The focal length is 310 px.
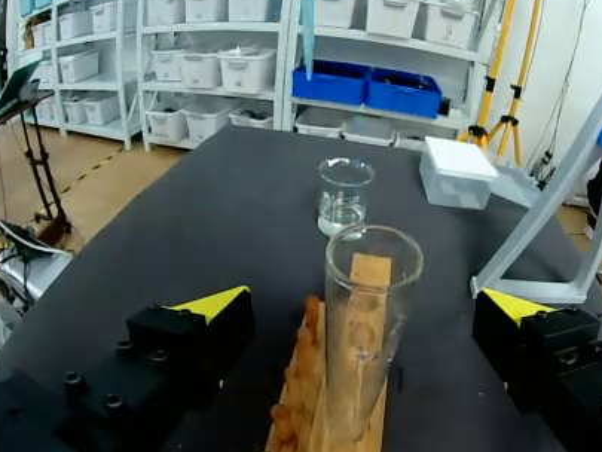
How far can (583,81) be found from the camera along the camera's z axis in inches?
57.95

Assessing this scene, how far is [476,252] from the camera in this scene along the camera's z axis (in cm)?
36.3

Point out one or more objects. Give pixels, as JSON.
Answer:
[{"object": "clear glass test tube", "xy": [369, 310]}]

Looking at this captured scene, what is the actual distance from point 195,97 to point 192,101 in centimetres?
4.9

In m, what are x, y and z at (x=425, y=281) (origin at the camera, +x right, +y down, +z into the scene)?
(0.137, 0.066, 0.330)

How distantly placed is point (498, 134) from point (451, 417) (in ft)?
7.41

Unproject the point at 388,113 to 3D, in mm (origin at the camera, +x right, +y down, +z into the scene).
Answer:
(475, -620, 1607)

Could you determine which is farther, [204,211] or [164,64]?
[164,64]

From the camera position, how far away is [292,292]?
32.0 centimetres

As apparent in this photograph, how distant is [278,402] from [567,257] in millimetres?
426

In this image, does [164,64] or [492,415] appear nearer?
[492,415]

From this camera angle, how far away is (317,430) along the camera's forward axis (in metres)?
0.19

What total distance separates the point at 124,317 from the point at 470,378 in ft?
1.09

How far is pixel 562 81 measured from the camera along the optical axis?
1536mm

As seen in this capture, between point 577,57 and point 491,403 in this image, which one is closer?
point 491,403

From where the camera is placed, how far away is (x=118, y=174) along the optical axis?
199.8cm

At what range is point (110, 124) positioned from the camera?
243.1cm

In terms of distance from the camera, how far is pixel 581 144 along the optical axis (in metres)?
0.18
